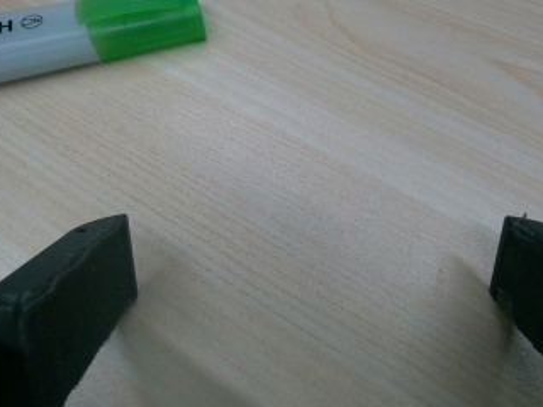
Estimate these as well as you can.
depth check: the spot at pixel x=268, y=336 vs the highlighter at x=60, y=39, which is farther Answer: the highlighter at x=60, y=39
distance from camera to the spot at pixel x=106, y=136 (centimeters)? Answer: 12.3 cm
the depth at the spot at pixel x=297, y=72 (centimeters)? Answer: 13.4 cm
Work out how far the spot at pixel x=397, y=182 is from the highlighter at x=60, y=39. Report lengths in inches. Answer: 4.8 in
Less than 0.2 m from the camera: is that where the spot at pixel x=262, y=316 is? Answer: yes
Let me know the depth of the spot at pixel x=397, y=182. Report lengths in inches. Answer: 4.4 in
